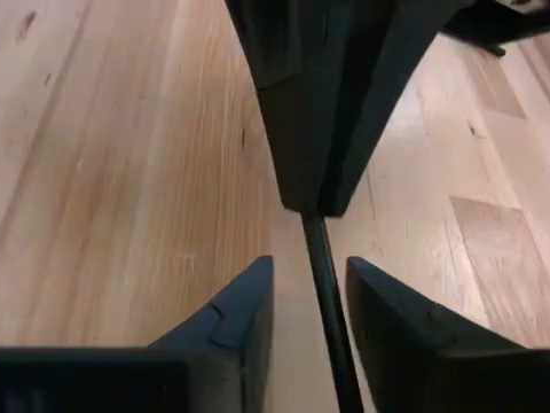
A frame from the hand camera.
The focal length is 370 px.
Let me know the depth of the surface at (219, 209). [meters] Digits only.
0.124
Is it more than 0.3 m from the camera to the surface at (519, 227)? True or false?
False.
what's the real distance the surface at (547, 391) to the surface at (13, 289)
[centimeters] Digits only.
10.8
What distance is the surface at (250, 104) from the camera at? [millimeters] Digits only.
154
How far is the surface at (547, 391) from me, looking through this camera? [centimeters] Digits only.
3.7
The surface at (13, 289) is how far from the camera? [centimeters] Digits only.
9.2
